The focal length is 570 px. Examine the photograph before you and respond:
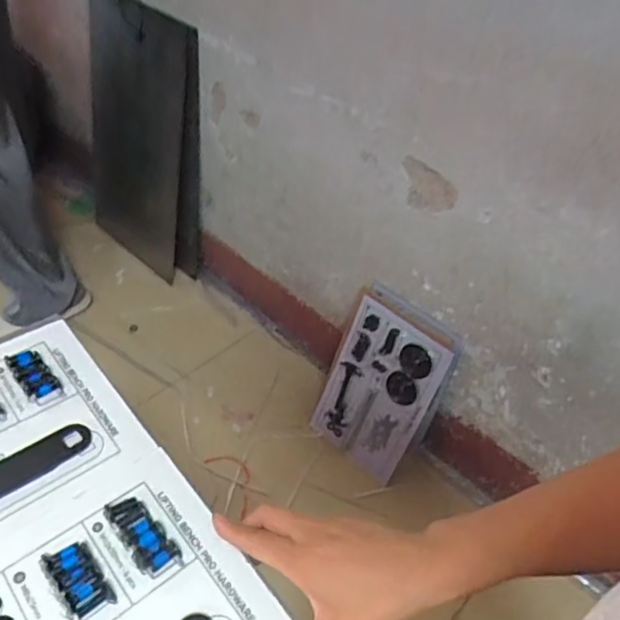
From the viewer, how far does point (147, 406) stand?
52.88 inches

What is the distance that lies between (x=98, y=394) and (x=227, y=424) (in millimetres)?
865

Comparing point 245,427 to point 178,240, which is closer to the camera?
point 245,427

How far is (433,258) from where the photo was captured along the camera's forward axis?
1.076m

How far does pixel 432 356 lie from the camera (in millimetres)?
1183

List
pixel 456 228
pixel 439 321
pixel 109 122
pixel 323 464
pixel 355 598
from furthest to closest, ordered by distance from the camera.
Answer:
pixel 109 122 > pixel 323 464 > pixel 439 321 > pixel 456 228 > pixel 355 598

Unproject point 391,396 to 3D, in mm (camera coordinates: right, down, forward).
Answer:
(173, 183, 1221)

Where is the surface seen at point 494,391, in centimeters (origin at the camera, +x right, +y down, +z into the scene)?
(36.1, 15.9, 112.5)

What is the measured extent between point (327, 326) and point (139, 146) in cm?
67.8

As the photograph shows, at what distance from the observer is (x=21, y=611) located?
15.38 inches

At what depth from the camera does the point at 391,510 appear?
4.145 ft

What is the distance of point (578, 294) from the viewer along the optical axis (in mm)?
885

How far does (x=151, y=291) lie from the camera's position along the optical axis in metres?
1.614

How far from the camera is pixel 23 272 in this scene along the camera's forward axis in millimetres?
1442

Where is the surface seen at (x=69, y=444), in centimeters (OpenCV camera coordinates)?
(-20.2, 11.3, 48.3)

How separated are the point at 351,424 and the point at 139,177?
87.6 centimetres

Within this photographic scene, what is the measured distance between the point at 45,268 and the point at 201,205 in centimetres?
42.8

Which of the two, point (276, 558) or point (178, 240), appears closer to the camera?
point (276, 558)

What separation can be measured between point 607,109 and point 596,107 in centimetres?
1.4

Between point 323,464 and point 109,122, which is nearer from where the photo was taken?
point 323,464

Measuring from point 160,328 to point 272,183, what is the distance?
1.852 ft

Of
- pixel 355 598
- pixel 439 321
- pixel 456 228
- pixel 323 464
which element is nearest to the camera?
pixel 355 598

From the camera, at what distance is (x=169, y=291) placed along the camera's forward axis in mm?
1612
